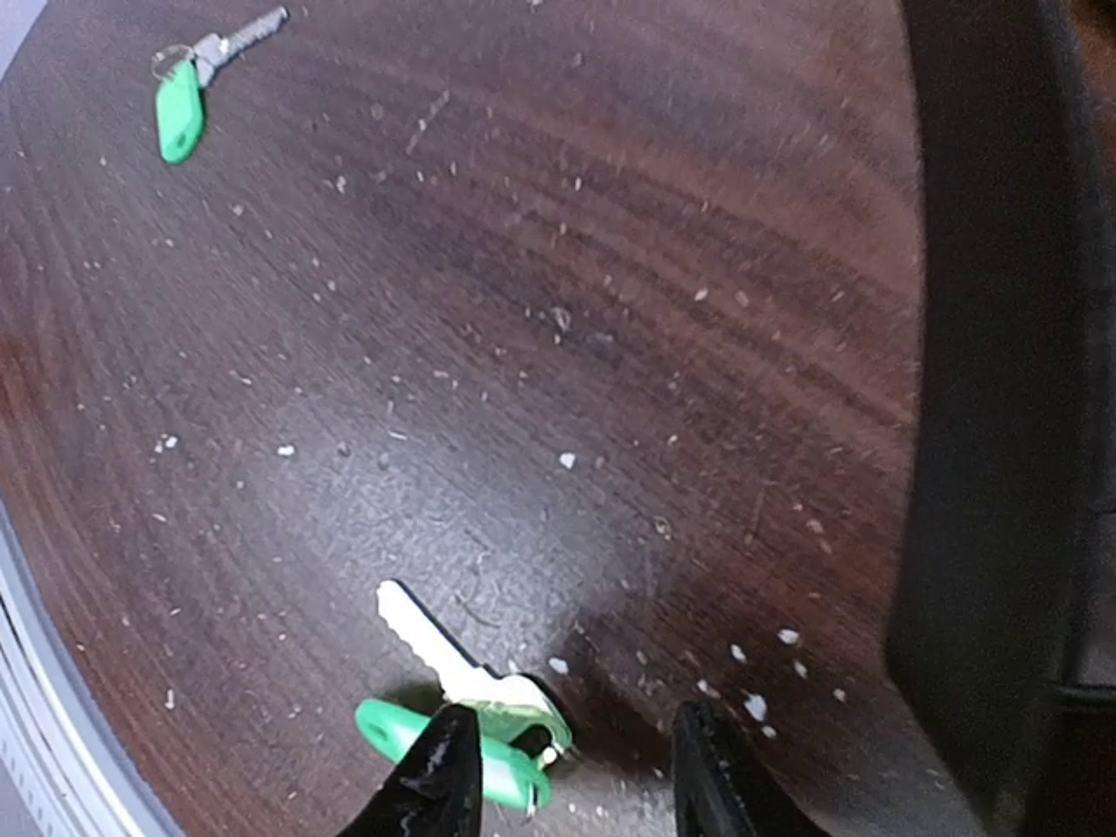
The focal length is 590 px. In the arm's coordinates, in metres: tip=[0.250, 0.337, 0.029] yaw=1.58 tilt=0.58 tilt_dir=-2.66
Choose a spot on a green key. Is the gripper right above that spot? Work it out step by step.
Green key: at (503, 766)
Where the gripper would land: (601, 697)
Gap right in the picture ≈ -0.016 m
Gap up in the picture ≈ -0.012 m
Picture right, in the arm's axes = (cos(yaw), sin(yaw)) = (cos(1.58), sin(1.58)) = (-0.009, 1.000)
Picture up, in the arm's axes = (-sin(yaw), cos(yaw)) = (-1.000, -0.009)
Move = gap right × picture right + gap up × picture up = -0.016 × (-0.009, 1.000) + (-0.012) × (-1.000, -0.009) = (0.012, -0.016) m
Goal = tip + move = (0.250, 0.337) + (0.012, -0.016) = (0.262, 0.321) m
Distance to move = √(0.012² + (-0.016)²) = 0.02000 m
Lined up (within 0.02 m)? 0.02000 ≥ 0.02, so no
